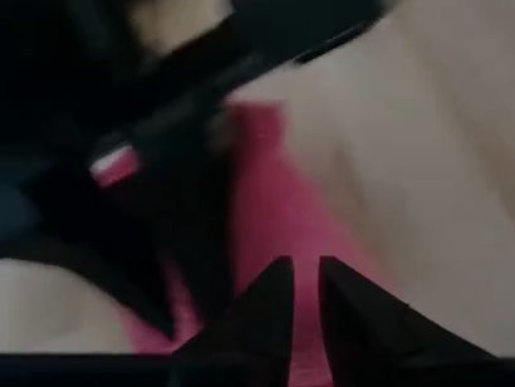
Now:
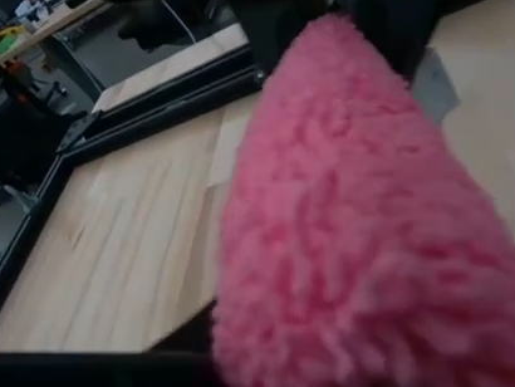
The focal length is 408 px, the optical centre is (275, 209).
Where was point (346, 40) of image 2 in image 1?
moved
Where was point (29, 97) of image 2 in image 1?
out of view
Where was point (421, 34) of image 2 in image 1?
moved
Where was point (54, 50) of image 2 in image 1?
out of view
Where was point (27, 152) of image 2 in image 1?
out of view
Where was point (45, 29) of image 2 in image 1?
out of view
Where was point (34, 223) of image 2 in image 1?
out of view
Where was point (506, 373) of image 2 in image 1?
on the gripper
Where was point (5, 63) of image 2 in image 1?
out of view
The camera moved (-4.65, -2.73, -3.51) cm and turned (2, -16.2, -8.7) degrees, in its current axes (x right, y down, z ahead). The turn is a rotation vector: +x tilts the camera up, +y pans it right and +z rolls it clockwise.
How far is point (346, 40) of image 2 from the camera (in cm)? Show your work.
Same point in image 1: it moved, so can't triangulate
Estimated depth ≈ 8.4 cm
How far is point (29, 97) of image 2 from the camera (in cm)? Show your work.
Same point in image 1: out of view, so can't triangulate
Estimated depth ≈ 224.5 cm
